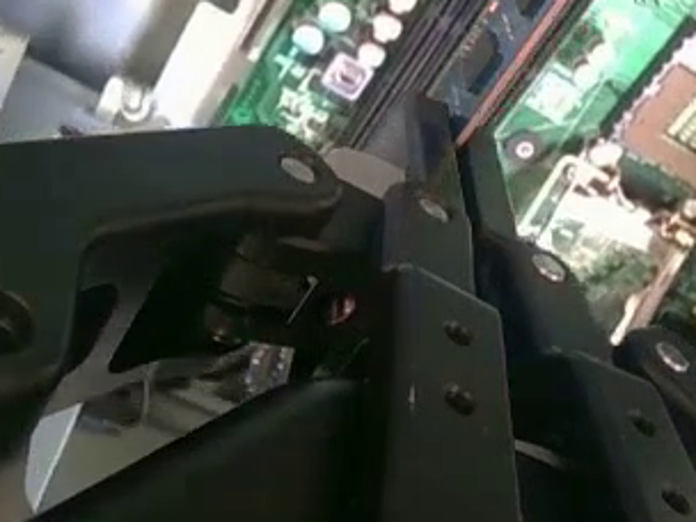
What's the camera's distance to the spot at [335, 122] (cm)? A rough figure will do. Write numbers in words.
Twenty-six centimetres
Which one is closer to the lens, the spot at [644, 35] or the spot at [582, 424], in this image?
The spot at [582, 424]
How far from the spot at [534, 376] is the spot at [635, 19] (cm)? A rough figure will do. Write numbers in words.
Seventeen centimetres
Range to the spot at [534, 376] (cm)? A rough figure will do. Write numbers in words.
Ten centimetres
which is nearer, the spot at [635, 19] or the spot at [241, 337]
The spot at [241, 337]
